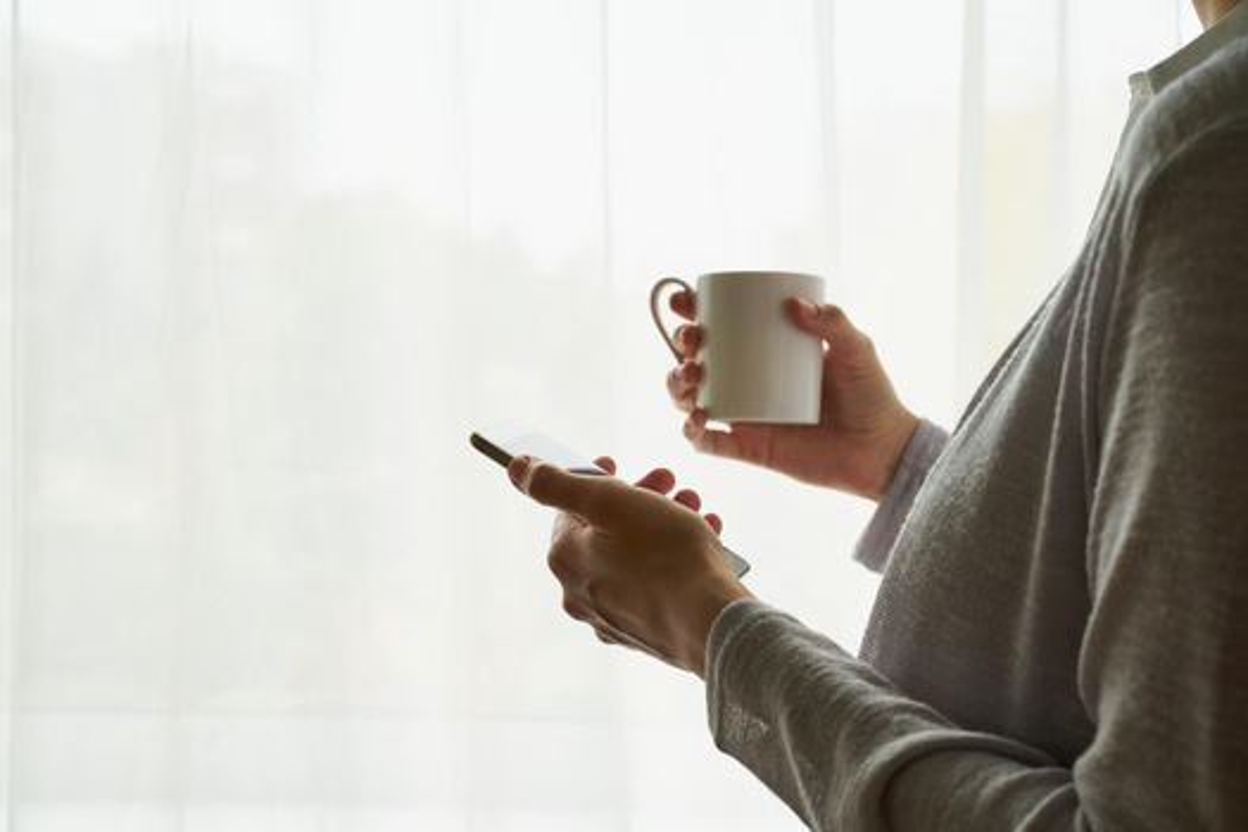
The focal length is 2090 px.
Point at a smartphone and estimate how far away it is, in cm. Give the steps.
Location: (557, 457)
Edges: (476, 431), (747, 562)
Apparent span = √((747 - 476)² + (562 - 431)²) = 301 px
Physical span ≈ 15.7 cm
Depth = focal length · physical span / apparent span = 2090 · 15.7 / 301 = 109.0 cm
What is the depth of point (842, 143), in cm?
151.3
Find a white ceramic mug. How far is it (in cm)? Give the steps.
Location: (752, 345)
Edges: (704, 274), (804, 424)
Apparent span = √((804 - 704)² + (424 - 274)²) = 180 px
Physical span ≈ 10.2 cm
Depth = focal length · physical span / apparent span = 2090 · 10.2 / 180 = 118.4 cm
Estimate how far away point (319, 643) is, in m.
1.487
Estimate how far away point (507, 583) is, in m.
1.487
